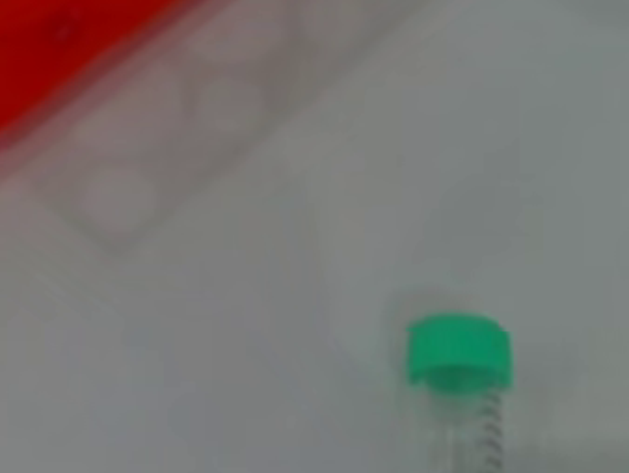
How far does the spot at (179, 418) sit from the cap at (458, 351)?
The distance is about 6.5 cm.
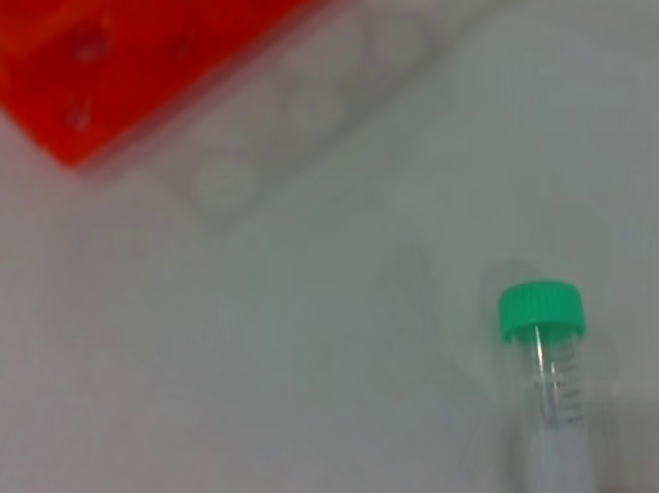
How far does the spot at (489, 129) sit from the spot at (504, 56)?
The distance is about 3.4 cm.
